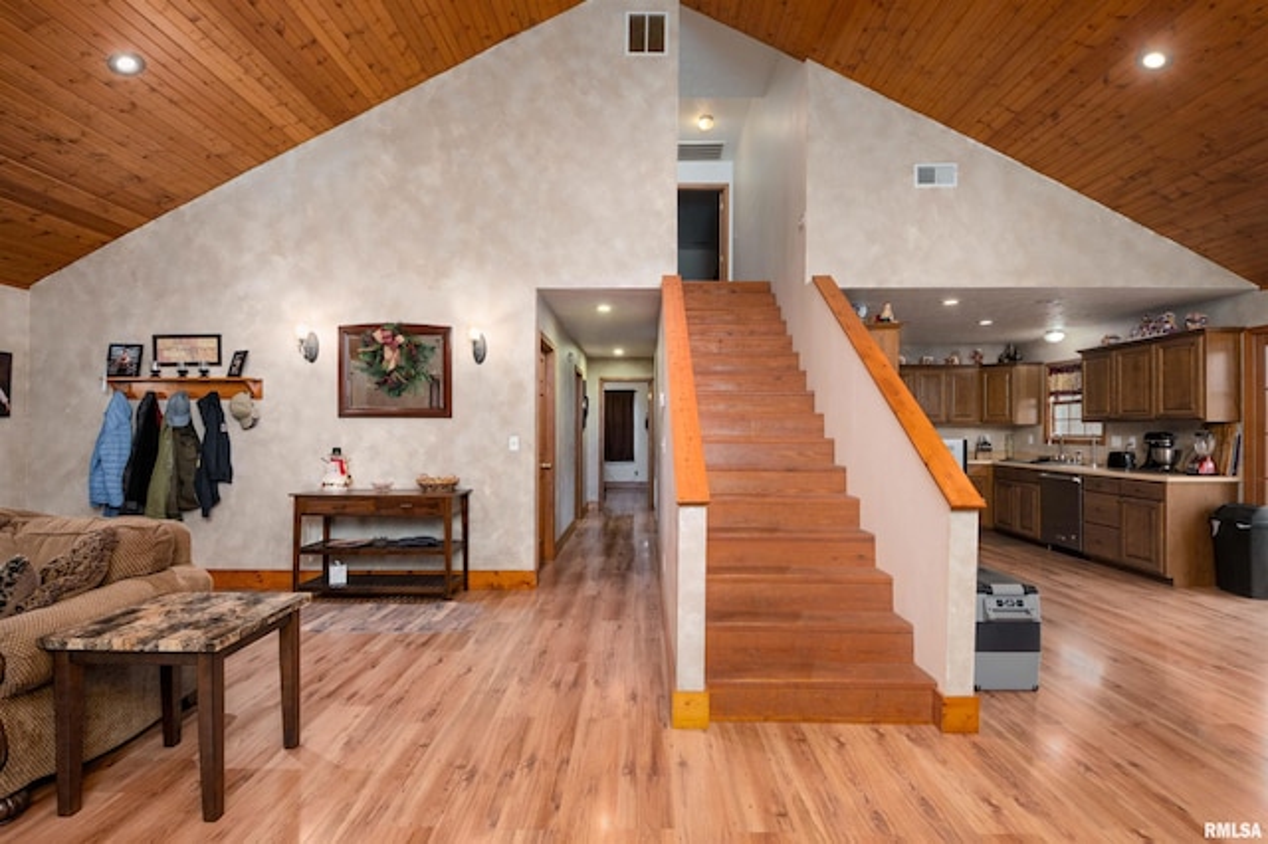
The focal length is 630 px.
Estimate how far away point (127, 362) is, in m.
4.977
